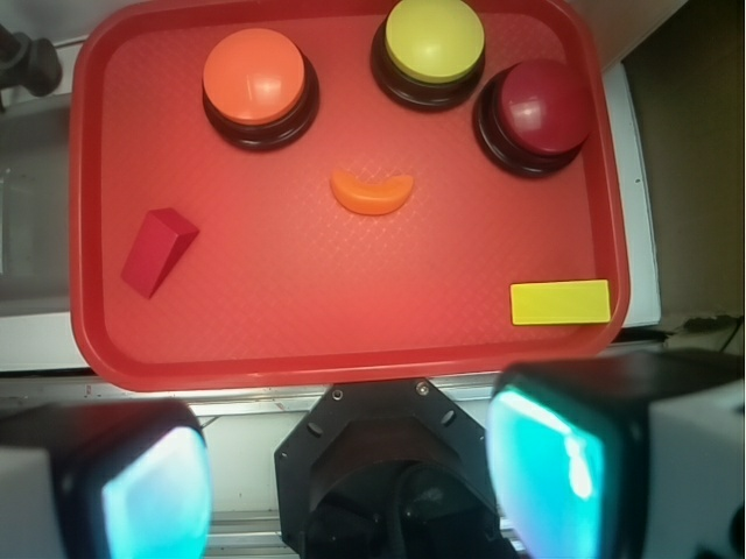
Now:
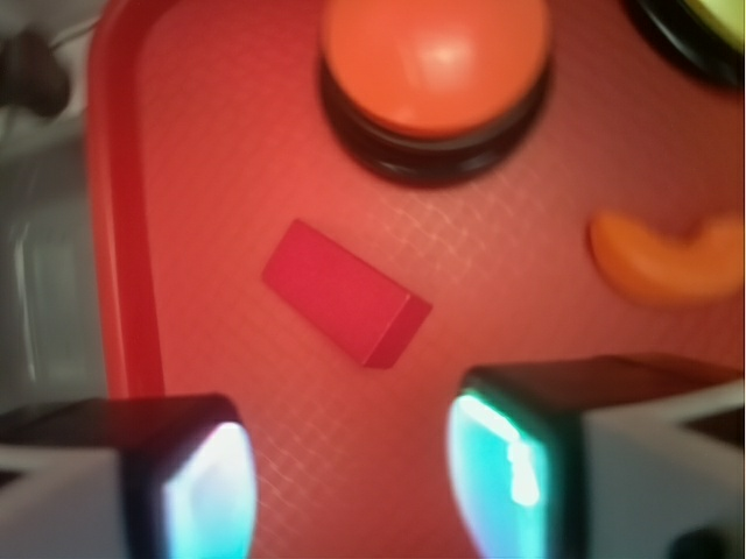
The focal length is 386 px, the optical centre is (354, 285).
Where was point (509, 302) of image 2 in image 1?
[295, 211]
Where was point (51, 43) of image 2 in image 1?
[56, 44]
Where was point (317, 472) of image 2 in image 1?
[185, 299]
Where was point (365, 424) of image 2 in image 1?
[214, 272]
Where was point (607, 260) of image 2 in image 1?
[341, 191]
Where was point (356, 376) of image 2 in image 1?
[212, 246]
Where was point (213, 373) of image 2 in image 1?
[131, 242]
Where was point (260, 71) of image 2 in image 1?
[177, 78]
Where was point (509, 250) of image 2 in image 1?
[297, 185]
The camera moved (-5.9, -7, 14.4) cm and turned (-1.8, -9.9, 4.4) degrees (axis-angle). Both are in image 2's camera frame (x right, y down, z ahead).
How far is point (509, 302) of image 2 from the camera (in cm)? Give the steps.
Match in image 1: (295, 211)
Lens distortion: small
Without the rotation = (295, 211) rotated by (1.8, 9.9, -4.4) degrees = (356, 202)
Disparity in x = 356 − 509 = -153 px
Pixels from centre = 356 − 354 = 2 px
Depth = (focal length × move right − pixels from centre × move ahead) / disparity = (386 × (-5.9) − 2 × 14.4) / (-153) = (-2277.4 − 28.8) / (-153) = -2306.2 / (-153) = 15.1 cm
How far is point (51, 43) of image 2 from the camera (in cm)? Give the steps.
Match in image 1: (56, 44)
Lens distortion: too large to triangulate
Estimated depth ≈ 17.5 cm
